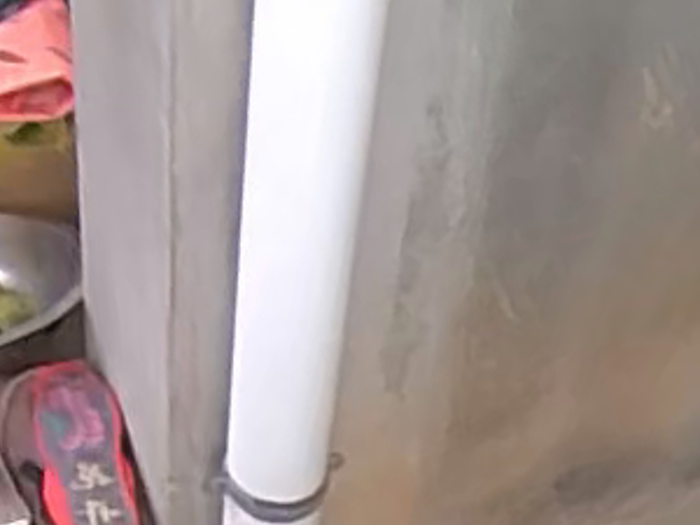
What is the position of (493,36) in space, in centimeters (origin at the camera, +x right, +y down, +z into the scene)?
(9.6, -15.1, 92.2)

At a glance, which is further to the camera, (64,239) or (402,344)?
(64,239)

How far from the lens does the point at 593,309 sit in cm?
113.7

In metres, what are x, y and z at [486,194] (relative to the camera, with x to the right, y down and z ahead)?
(0.100, -0.050, 1.014)

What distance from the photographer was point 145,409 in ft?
3.540

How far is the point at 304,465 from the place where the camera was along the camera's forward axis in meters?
1.003

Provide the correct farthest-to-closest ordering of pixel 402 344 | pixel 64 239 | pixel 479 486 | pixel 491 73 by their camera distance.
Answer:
pixel 64 239 > pixel 479 486 > pixel 402 344 > pixel 491 73

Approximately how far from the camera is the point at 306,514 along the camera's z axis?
1.005 meters

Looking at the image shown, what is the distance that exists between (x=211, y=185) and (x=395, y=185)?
12.6cm

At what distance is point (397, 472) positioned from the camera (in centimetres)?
117.9

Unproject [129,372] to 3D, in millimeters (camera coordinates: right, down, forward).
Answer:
(-171, 85, 1074)

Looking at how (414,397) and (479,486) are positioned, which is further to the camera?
(479,486)

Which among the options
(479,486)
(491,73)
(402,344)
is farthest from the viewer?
(479,486)

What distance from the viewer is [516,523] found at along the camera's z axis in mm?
1342

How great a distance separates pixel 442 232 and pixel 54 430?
41.5 cm

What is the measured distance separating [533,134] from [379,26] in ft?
0.637

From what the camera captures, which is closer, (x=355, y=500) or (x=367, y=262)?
(x=367, y=262)

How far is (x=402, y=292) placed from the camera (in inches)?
40.47

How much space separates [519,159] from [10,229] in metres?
0.630

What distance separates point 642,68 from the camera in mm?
1017

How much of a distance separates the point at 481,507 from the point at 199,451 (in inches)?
13.70

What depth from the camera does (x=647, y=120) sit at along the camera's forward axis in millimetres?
1050

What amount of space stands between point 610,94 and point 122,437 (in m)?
0.516
